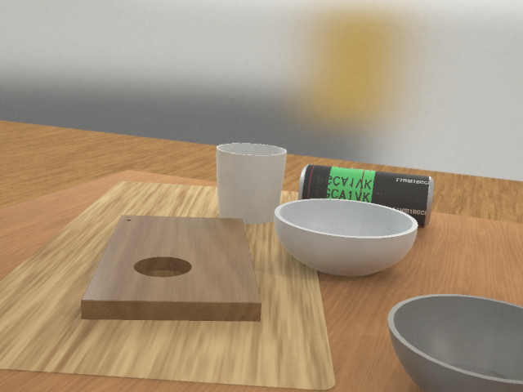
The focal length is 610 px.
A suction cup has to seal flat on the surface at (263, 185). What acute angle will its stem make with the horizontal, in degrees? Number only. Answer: 4
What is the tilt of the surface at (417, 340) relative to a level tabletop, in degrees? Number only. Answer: 57
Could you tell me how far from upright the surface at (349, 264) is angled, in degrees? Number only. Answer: 34
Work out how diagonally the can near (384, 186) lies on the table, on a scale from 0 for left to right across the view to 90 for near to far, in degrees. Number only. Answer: 14
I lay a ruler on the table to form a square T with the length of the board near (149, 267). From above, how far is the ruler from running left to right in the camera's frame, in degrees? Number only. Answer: 6
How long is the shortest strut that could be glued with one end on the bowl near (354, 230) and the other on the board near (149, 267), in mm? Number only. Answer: 25
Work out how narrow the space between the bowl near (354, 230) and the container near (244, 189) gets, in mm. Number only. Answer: 59
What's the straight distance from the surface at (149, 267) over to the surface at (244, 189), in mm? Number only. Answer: 163
